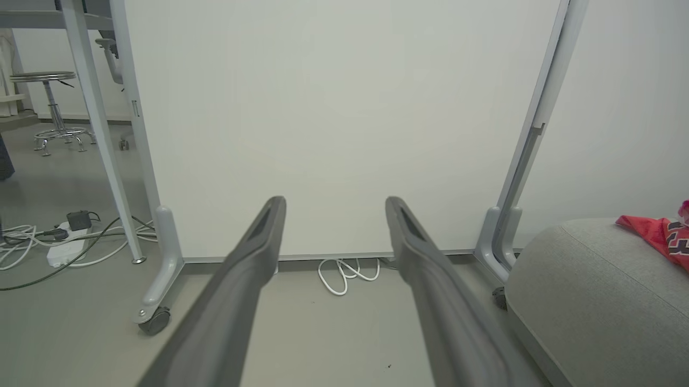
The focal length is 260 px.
distance from camera to the point at (579, 180)? Tell me briefly. Answer: The point at (579, 180) is at a depth of 81.3 centimetres.
Between the point at (579, 180) and the point at (207, 92), what's the distance? Reply in plain English. Answer: Straight-line distance, the point at (579, 180) to the point at (207, 92): 109.5 centimetres.
Need to know the nearer one: the point at (553, 248) or the point at (331, 292). Use a full sentence. Answer: Checking the point at (553, 248) against the point at (331, 292), the one with less depth is the point at (553, 248).
What distance is the point at (207, 92) from the camera at? Use a full sentence. Answer: The estimated depth of the point at (207, 92) from the camera is 58.7 centimetres.
Which one is less deep in the scene, the point at (468, 253) or the point at (143, 279)? Use a full sentence. Answer: The nearer to the camera, of the point at (468, 253) and the point at (143, 279), is the point at (143, 279).
the depth at the point at (528, 99)? Use a full sentence. Answer: The camera is separated from the point at (528, 99) by 68.7 centimetres.
Between the point at (468, 253) and the point at (331, 292), what's the distance? Use a full sentence. Answer: Between the point at (468, 253) and the point at (331, 292), the distance is 48.4 centimetres.
